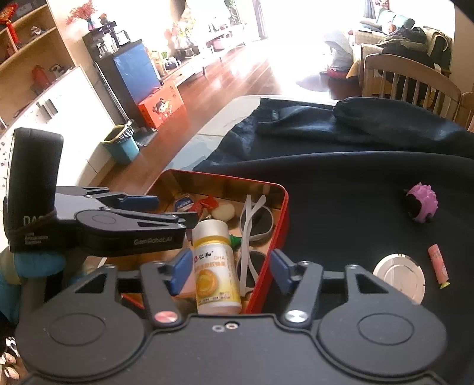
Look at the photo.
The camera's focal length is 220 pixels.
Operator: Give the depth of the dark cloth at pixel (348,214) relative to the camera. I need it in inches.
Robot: That's 10.7 in.
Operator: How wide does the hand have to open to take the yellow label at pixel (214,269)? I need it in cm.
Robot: It measures about 4.3 cm.
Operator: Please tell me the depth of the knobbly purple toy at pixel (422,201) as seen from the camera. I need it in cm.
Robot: The knobbly purple toy at pixel (422,201) sits about 21.0 cm away.
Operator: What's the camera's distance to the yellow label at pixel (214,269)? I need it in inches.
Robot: 8.5 in from the camera.
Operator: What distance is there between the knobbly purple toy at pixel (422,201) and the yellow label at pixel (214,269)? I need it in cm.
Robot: I'd say 27.6 cm.
